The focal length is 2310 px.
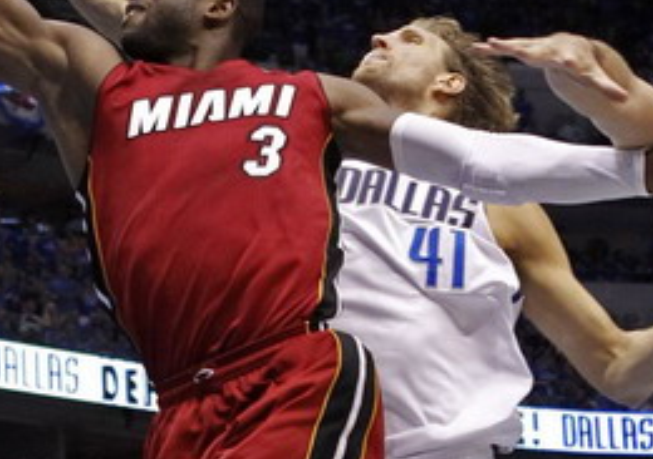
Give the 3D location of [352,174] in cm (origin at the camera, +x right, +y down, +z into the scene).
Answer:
(6, -13, 555)

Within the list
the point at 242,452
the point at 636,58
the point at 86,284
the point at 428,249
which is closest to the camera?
the point at 242,452

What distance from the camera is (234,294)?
13.8 feet

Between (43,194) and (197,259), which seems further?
(43,194)

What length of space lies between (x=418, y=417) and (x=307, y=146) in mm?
1046

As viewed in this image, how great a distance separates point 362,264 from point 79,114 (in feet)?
3.61

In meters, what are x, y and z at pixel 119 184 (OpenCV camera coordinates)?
(-0.39, -0.08, 4.34)

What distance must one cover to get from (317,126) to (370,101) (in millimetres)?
133

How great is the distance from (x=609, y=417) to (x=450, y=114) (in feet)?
85.7

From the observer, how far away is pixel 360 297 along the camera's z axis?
17.4ft

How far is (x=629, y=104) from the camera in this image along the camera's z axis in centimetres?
424

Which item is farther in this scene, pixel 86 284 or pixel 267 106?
pixel 86 284

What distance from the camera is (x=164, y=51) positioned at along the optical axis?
4.55 m

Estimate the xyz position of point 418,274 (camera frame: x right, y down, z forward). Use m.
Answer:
(0.21, 0.10, 5.34)

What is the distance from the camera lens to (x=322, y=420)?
4116mm

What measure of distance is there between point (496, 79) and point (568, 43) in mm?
1508

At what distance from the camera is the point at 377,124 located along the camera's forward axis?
171 inches

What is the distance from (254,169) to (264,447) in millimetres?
545

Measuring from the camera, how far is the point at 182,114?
14.3ft

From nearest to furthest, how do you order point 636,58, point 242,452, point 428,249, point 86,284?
1. point 242,452
2. point 428,249
3. point 86,284
4. point 636,58

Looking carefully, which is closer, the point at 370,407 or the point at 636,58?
the point at 370,407

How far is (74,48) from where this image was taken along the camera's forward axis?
4506 mm

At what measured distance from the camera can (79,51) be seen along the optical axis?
450cm
